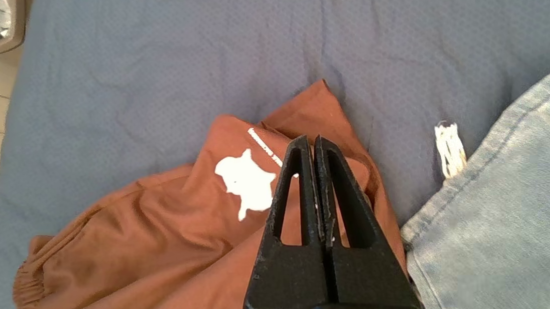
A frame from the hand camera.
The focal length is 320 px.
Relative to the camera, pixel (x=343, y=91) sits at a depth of 35 centimetres.
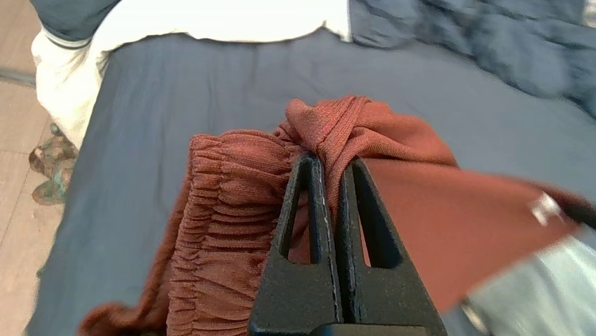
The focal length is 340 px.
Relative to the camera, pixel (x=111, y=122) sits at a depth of 51 centimetres.
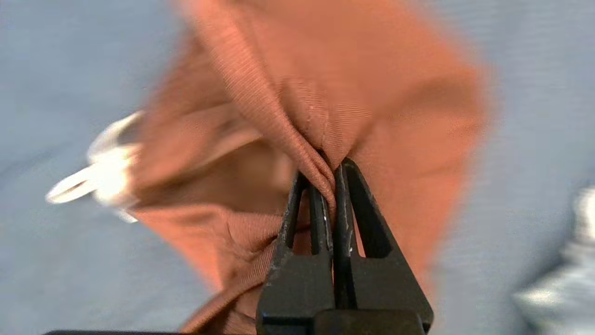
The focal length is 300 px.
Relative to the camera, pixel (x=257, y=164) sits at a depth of 20 centimetres.
